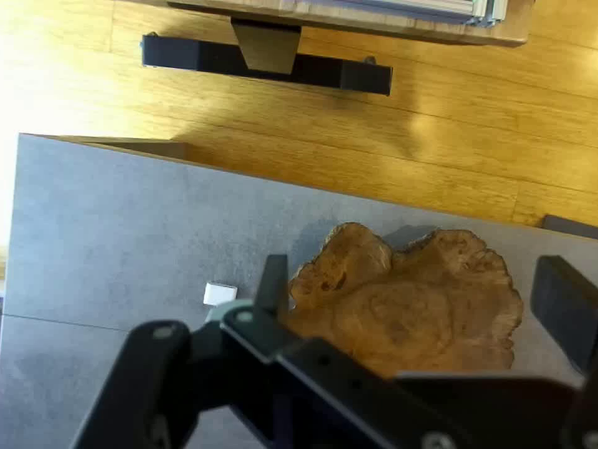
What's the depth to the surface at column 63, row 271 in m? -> 0.571 m
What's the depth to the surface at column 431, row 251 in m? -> 0.549 m
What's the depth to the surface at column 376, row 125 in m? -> 1.310 m
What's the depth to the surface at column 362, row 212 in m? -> 0.571 m
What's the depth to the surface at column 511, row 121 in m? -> 1.317 m
